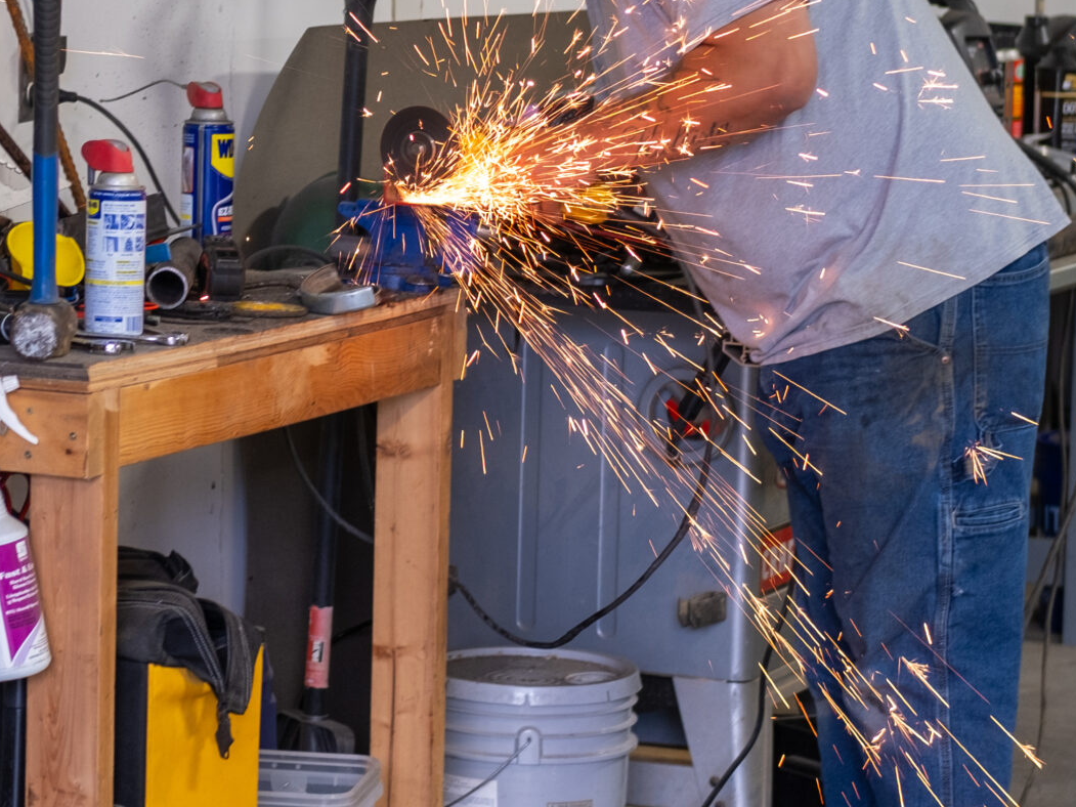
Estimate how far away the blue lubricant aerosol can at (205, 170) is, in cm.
287.9
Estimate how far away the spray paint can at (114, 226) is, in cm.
233.2
